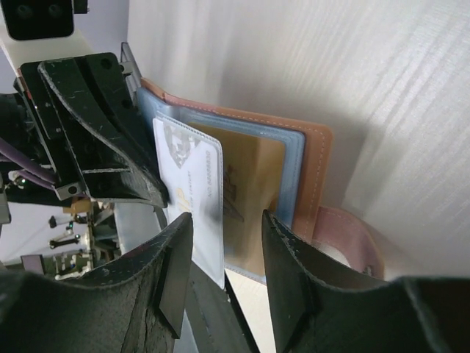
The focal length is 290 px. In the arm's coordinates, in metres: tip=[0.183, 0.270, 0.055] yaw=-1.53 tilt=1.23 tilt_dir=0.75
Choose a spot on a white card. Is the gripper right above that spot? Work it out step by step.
White card: pixel (192, 192)
Spot straight below the gripper: (227, 218)
Gap right in the picture: about -0.014 m
Gap up in the picture: about 0.013 m
Picture right, in the arm's axes = (cos(yaw), sin(yaw)) = (cos(-1.53), sin(-1.53)) = (0.041, -0.999)
Picture up, in the arm's axes = (-sin(yaw), cos(yaw)) = (0.999, 0.041)
Move = gap right * picture right + gap up * picture up = -0.014 * (0.041, -0.999) + 0.013 * (0.999, 0.041) = (0.012, 0.015) m
Target = tip + move = (0.183, 0.270) + (0.012, 0.015) = (0.195, 0.285) m
Length of the move = sqrt(0.012^2 + 0.015^2) = 0.019 m
Lined up (within 0.02 m)? 0.019 < 0.02, so yes
